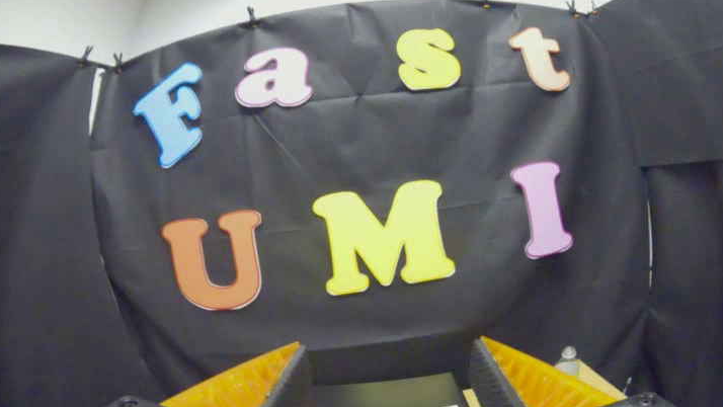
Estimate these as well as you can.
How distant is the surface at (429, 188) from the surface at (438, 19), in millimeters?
Approximately 722 millimeters
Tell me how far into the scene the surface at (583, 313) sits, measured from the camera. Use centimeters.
Approximately 80.9 centimeters
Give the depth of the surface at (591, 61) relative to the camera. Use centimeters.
Approximately 88.4 centimeters
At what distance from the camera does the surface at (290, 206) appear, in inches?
Approximately 34.8 inches
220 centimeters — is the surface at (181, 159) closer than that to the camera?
Yep
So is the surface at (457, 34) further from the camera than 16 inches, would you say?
Yep
